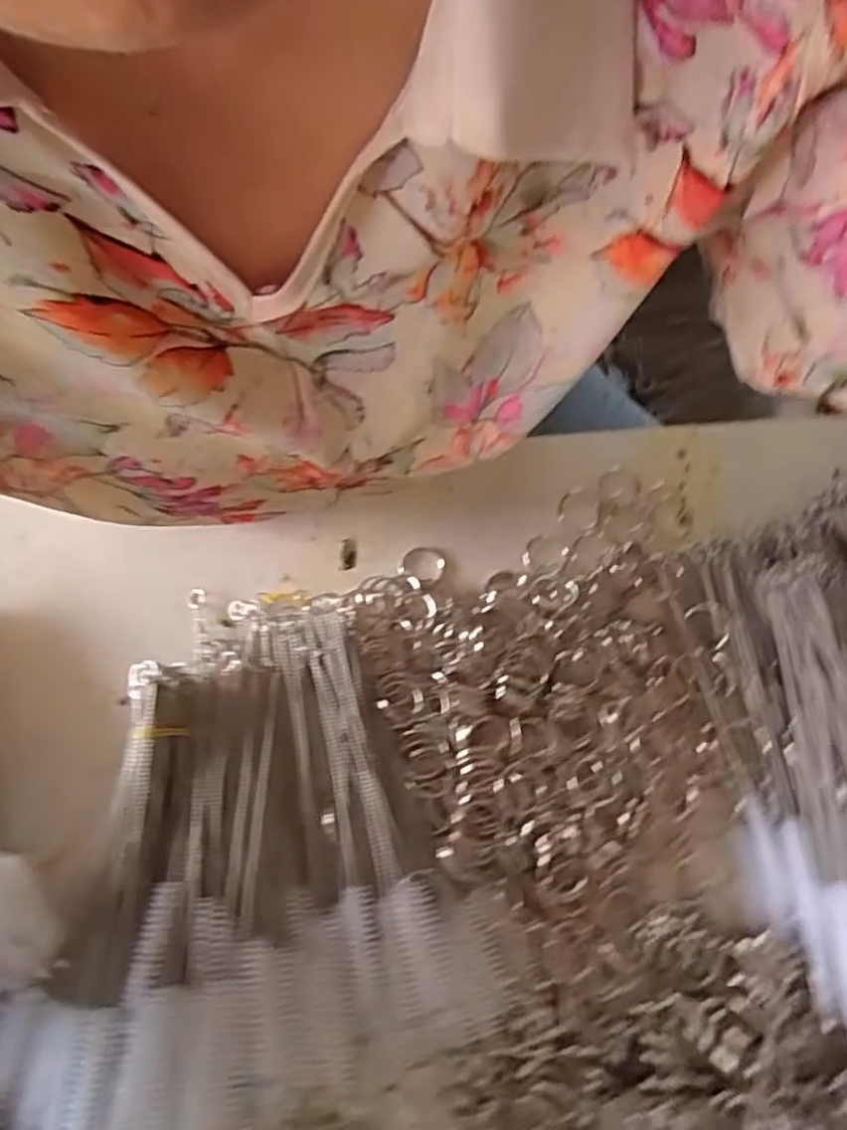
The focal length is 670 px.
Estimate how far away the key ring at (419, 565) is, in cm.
38.5
